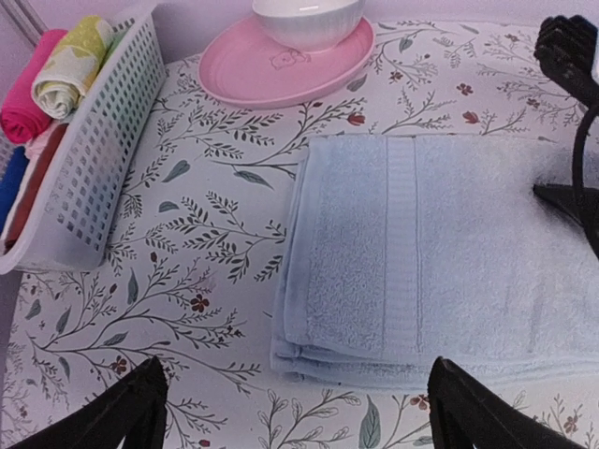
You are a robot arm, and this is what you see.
Input: Between pixel x=474, y=338 and pixel x=189, y=229, which is nearer the lens? Answer in a sentence.
Output: That's pixel x=474, y=338.
Input: Which object has the greater depth, pixel x=370, y=238 or pixel x=446, y=434? Answer in a sentence.
Output: It would be pixel x=370, y=238.
Input: Pixel x=283, y=151 further away than pixel x=225, y=107?
Output: No
Input: What's the camera depth reading for pixel x=358, y=223? Tell me briefly.
Output: 8.9 inches, roughly.
